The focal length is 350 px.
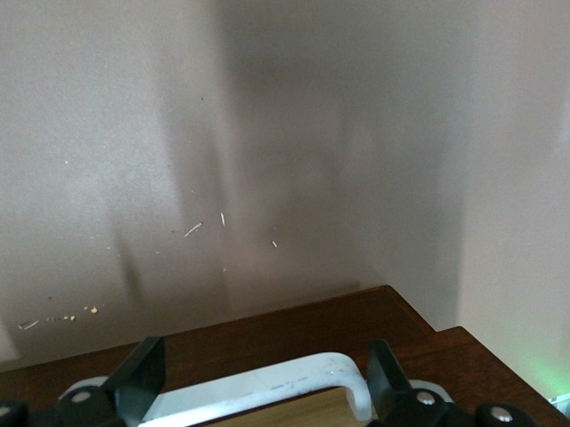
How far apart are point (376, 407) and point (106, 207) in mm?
215

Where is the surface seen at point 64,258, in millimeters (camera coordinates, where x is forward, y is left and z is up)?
(250, 163, -30)

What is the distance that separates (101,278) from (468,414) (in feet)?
0.83

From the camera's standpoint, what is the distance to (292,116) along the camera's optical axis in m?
0.26

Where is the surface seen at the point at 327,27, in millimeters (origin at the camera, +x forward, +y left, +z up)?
(240, -28, 134)

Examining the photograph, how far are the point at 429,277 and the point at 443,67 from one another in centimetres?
18.6

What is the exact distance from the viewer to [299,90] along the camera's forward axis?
250mm

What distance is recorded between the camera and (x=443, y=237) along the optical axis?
31.9cm

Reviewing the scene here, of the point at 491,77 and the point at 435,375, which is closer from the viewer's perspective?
the point at 435,375

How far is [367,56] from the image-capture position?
0.25m

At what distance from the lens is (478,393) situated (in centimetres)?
19.6

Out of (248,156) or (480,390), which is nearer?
(480,390)

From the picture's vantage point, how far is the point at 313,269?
30.0 centimetres

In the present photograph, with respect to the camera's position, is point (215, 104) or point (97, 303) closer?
point (215, 104)

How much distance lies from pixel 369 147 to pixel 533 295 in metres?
0.26

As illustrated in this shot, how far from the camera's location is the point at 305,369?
0.14 m

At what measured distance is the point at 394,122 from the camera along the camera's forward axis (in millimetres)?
274
